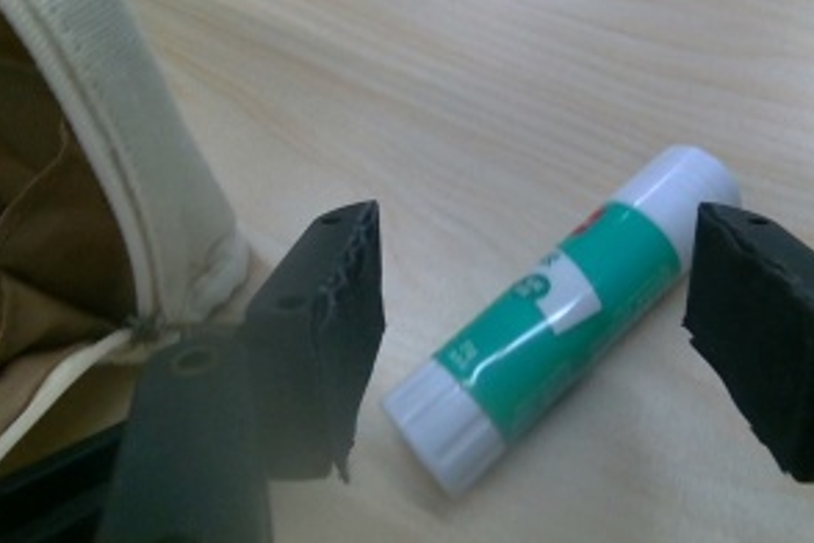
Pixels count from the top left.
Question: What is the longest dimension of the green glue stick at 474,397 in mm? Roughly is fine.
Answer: 96mm

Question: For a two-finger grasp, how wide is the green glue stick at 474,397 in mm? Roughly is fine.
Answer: 23mm

